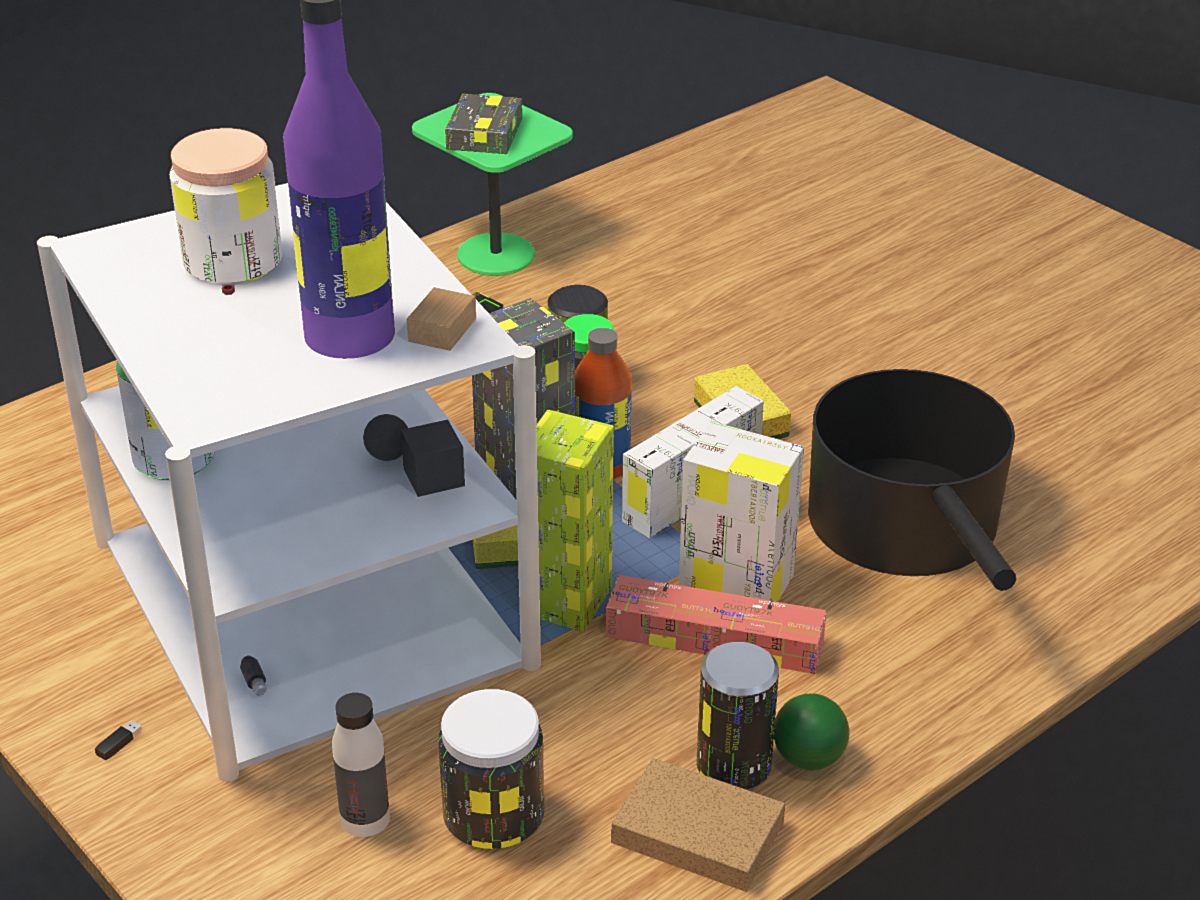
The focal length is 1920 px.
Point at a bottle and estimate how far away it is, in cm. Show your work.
Location: (605, 391)
Opposite edges: (575, 403), (630, 403)
Span in the image = 630 − 575 = 55 px
True span ≈ 5.7 cm
Depth = focal length × true span ÷ span in the image = 1920 × 5.7 ÷ 55 = 199.0 cm
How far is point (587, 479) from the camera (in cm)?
173.8
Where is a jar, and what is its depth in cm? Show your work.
Location: (225, 206)
Opposite edges: (216, 129), (235, 283)
Span in the image = √((235 − 216)² + (283 − 129)²) = 155 px
True span ≈ 13.4 cm
Depth = focal length × true span ÷ span in the image = 1920 × 13.4 ÷ 155 = 166.0 cm
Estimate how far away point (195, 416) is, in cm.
151.8
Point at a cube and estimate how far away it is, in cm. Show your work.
Location: (433, 458)
Opposite edges: (425, 424), (440, 491)
Span in the image = √((440 − 425)² + (491 − 424)²) = 69 px
True span ≈ 6.2 cm
Depth = focal length × true span ÷ span in the image = 1920 × 6.2 ÷ 69 = 172.5 cm
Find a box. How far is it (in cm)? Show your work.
Location: (574, 517)
Opposite edges: (572, 628), (575, 416)
Span in the image = √((575 − 572)² + (628 − 416)²) = 212 px
True span ≈ 21.0 cm
Depth = focal length × true span ÷ span in the image = 1920 × 21.0 ÷ 212 = 190.2 cm
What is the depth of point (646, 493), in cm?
192.3
